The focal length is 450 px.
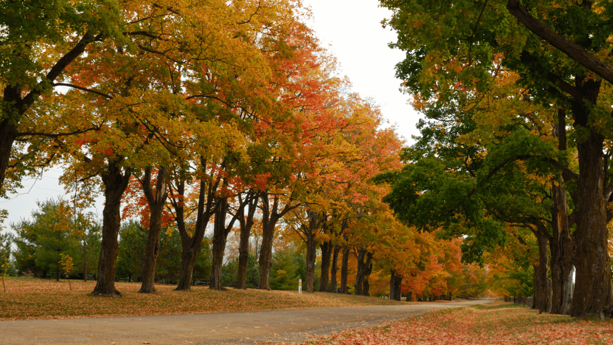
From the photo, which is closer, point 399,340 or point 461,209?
point 399,340

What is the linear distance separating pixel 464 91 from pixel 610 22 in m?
7.02

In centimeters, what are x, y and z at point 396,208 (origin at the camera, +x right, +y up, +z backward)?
(343, -138, -1702)

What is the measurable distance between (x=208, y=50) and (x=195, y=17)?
1031mm

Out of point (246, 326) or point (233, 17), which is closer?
point (246, 326)

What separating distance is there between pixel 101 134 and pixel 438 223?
460 inches

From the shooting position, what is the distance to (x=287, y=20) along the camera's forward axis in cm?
1683

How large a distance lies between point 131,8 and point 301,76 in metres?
9.54

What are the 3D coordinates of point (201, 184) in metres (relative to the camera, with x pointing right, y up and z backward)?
(-5.18, -0.61, -22.26)

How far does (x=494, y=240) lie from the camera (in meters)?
17.8

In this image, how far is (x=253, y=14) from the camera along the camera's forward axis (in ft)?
52.0

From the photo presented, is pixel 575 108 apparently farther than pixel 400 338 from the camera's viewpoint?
Yes

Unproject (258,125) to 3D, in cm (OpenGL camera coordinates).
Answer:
(-190, 189, -1789)

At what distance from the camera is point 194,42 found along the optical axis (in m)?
13.7

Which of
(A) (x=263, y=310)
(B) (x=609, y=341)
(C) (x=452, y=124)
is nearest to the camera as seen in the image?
(B) (x=609, y=341)

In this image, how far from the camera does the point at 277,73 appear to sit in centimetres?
1895

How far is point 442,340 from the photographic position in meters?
11.5

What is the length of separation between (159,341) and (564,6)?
1260 centimetres

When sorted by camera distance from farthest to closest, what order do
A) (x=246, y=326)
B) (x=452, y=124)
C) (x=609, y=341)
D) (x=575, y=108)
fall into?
(x=452, y=124) → (x=575, y=108) → (x=246, y=326) → (x=609, y=341)

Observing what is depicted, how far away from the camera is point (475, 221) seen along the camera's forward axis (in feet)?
50.4

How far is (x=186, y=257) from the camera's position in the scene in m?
22.0

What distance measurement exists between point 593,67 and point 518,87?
458 centimetres

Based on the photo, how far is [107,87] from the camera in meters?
14.4
